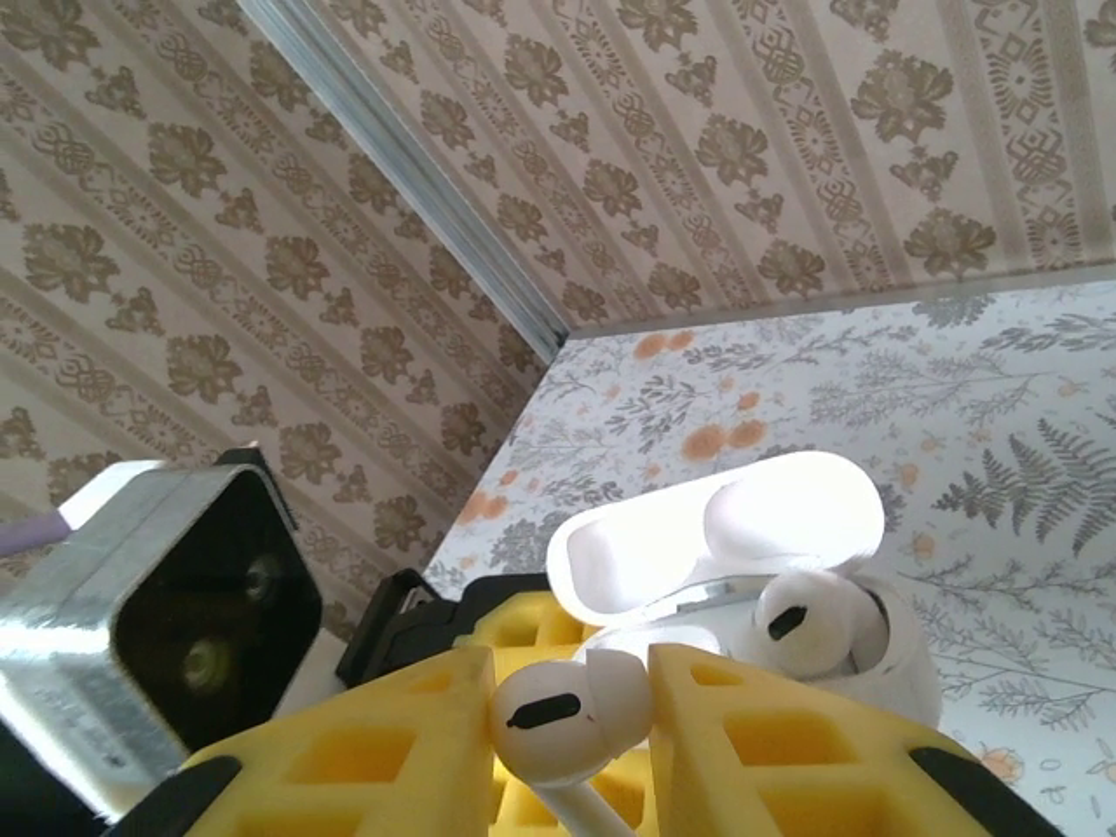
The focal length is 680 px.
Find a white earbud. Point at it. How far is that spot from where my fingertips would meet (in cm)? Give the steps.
Where the fingertips would meet: pixel (571, 677), depth: about 9.3 cm
White earbud: pixel (564, 715), depth: about 8.4 cm
Forward = object depth - fingertip depth = 8.4 - 9.3 = -0.9 cm
Right of the fingertips: about -0.1 cm
Down from the fingertips: about 0.1 cm
Straight-line distance = sqrt(forward^2 + right^2 + down^2) = sqrt((-0.9)^2 + (-0.1)^2 + 0.1^2) = 0.9 cm
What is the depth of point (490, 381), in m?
0.887
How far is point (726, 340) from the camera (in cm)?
68.5
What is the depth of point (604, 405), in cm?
73.7
